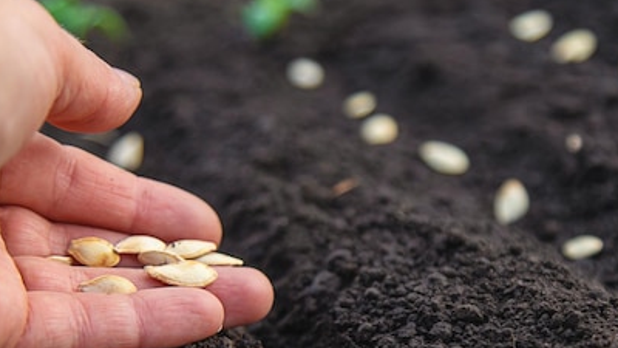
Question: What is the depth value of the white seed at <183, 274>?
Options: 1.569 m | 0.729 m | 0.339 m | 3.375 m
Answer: 0.339 m

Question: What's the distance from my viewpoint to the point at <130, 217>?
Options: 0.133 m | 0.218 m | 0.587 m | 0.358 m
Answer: 0.358 m

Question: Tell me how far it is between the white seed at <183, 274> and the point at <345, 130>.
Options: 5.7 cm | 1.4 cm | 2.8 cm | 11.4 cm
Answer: 11.4 cm

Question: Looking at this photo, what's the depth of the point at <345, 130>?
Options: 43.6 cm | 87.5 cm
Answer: 43.6 cm

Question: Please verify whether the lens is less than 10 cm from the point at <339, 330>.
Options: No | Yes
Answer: No

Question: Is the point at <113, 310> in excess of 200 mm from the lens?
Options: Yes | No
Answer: Yes

